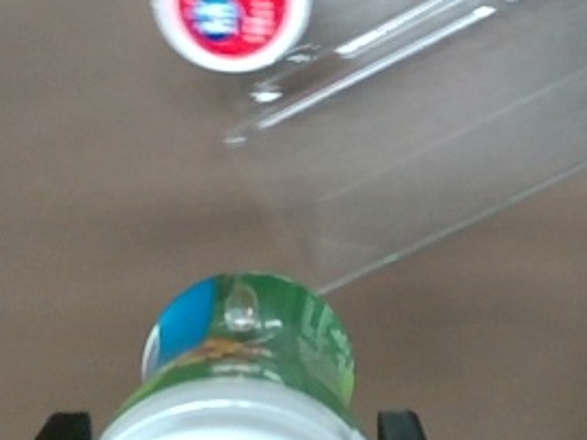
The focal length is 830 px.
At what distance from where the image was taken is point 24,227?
0.514m

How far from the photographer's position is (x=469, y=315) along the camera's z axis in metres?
0.514

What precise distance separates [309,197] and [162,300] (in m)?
0.113

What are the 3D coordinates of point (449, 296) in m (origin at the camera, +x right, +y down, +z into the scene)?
(0.095, 0.046, 0.511)

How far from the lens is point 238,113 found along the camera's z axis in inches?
19.14

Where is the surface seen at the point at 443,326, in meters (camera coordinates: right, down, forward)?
(0.092, 0.065, 0.517)

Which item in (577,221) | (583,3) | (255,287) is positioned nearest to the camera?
(255,287)

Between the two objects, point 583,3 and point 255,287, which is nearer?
point 255,287

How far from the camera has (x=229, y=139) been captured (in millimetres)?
491

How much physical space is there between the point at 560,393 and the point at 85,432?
1.427 feet

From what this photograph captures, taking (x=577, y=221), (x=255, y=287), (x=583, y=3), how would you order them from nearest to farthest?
(x=255, y=287)
(x=583, y=3)
(x=577, y=221)

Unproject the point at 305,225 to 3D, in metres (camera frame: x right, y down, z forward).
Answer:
(0.007, 0.003, 0.503)

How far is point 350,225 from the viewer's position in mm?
502

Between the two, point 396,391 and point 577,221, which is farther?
point 396,391

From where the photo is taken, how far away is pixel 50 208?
0.509 m

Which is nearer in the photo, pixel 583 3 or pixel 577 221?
pixel 583 3

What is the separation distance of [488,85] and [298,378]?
35.9cm

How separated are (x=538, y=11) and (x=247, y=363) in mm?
372

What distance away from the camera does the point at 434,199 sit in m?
0.494

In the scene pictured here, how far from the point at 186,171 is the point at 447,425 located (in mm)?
229

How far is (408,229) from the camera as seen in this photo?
19.70 inches

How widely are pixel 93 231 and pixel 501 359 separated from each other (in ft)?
0.862

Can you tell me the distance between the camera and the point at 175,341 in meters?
0.178
